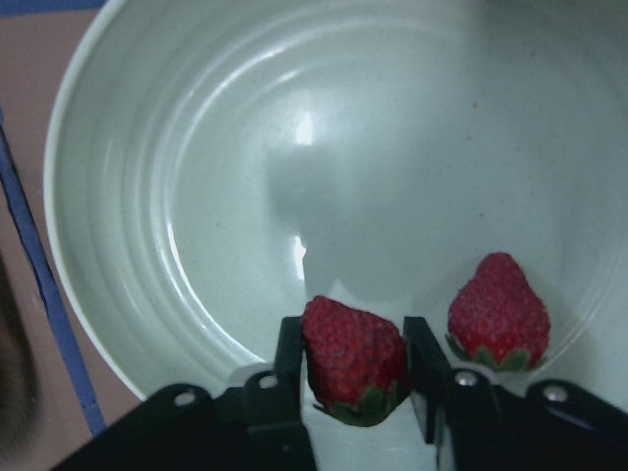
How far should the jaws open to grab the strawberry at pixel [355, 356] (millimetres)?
About 30 millimetres.
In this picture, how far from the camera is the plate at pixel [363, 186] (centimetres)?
About 14.6 centimetres.
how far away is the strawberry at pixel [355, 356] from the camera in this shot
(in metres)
About 0.131 metres.
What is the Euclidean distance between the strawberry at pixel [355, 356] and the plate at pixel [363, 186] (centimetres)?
About 5.2 centimetres.
